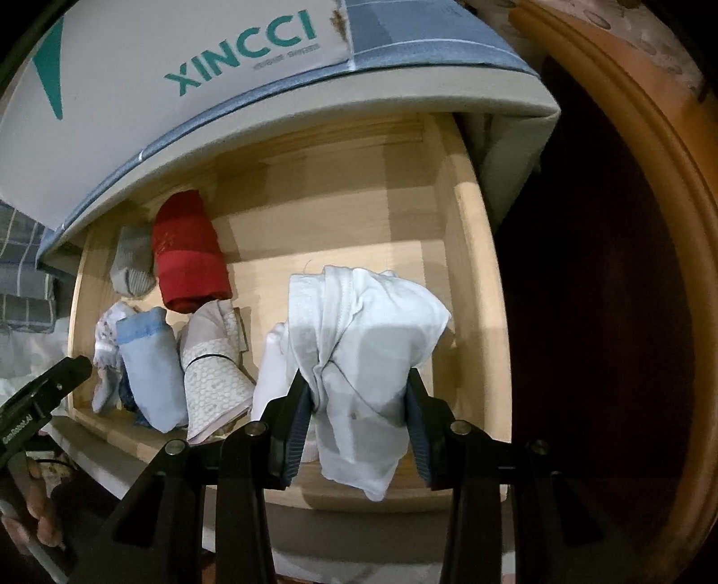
Distance of the spot at pixel (488,300) relative to the spot at pixel (213,291)?
A) 4in
B) 1in
C) 2in
D) 8in
D) 8in
Along the viewing direction, how far away is the spot at pixel (168,349)?
A) 4in
B) 12in
C) 20in
D) 7in
D) 7in
hey which is further back, the spot at pixel (364,187) or the spot at pixel (225,312)
A) the spot at pixel (225,312)
B) the spot at pixel (364,187)
B) the spot at pixel (364,187)
is the camera less than 3in away from the spot at pixel (488,300)
A) No
B) Yes
A) No
